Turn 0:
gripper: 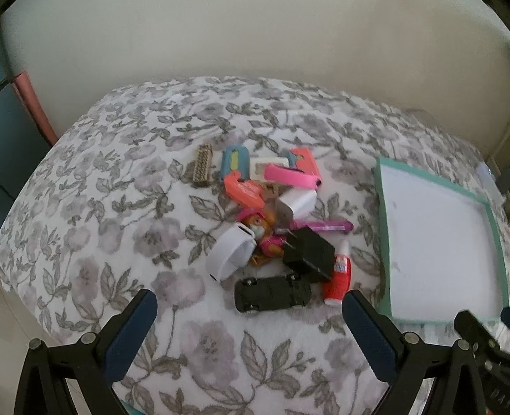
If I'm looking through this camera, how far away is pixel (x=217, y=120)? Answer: I'd say 39.7 cm.
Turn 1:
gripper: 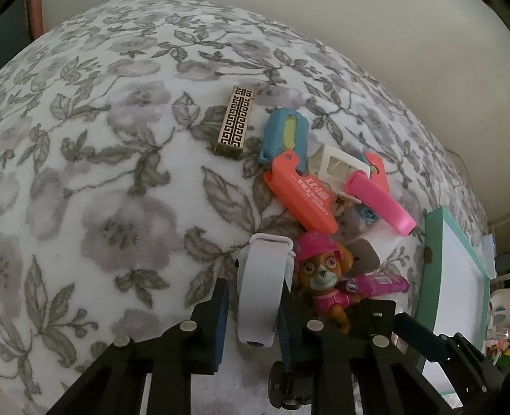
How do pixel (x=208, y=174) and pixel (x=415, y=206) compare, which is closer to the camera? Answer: Going with pixel (x=208, y=174).
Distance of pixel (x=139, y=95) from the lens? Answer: Around 16.9 cm.
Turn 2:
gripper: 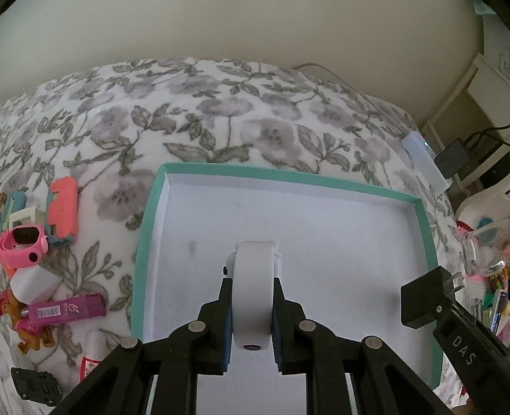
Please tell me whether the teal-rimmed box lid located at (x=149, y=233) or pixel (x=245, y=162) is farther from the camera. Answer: Pixel (x=245, y=162), it's more distant.
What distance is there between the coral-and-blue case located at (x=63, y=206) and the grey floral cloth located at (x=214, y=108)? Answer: That's roughly 20.6 cm.
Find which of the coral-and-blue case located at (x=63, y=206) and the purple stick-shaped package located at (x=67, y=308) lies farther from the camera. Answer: The coral-and-blue case, I'd say.
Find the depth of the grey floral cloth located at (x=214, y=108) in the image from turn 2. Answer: Approximately 25.6 cm.
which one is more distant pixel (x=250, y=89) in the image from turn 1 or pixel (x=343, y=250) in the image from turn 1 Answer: Pixel (x=250, y=89) in the image from turn 1 is farther.
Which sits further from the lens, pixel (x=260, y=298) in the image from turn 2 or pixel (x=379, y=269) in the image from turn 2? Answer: Pixel (x=379, y=269) in the image from turn 2 is the more distant one.
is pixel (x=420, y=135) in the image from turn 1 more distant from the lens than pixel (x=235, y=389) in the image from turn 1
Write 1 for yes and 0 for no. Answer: 1
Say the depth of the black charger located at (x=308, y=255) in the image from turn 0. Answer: Depth: 19.5 cm.
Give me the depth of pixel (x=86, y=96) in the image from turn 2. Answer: The camera is 24.9 cm from pixel (x=86, y=96) in the image from turn 2.
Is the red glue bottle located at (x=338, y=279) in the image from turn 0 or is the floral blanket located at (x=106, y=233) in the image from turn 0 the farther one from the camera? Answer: The farther one is the floral blanket.
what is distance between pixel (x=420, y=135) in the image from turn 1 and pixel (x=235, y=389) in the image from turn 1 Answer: Best guess: 48.0 cm.
